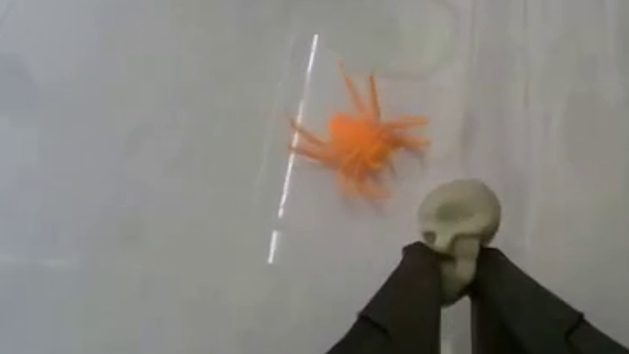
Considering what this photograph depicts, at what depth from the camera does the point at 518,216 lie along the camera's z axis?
0.130 m

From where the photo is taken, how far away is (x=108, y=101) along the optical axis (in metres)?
0.160

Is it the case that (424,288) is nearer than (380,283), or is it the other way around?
(424,288)

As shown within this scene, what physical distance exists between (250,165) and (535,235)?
7.4 centimetres

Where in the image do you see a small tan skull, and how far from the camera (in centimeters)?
(460, 216), 10.5 centimeters

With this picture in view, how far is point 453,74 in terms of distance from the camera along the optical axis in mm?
148

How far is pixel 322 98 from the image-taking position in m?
0.151

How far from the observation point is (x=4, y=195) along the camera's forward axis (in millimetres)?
152

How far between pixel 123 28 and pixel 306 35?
5.3 centimetres

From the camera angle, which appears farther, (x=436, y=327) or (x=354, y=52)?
(x=354, y=52)

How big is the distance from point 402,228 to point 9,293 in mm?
93

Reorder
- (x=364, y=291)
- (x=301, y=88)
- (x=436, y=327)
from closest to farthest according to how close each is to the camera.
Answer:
(x=436, y=327) → (x=364, y=291) → (x=301, y=88)

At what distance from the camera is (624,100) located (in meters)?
0.138

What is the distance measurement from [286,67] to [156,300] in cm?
6.9

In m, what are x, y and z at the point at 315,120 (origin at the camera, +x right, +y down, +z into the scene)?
(0.001, -0.015, 0.148)

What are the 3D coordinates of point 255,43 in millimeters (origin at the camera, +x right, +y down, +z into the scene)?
(-16, -38, 161)

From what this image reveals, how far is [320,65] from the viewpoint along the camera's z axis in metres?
0.155

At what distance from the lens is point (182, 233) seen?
14.1cm
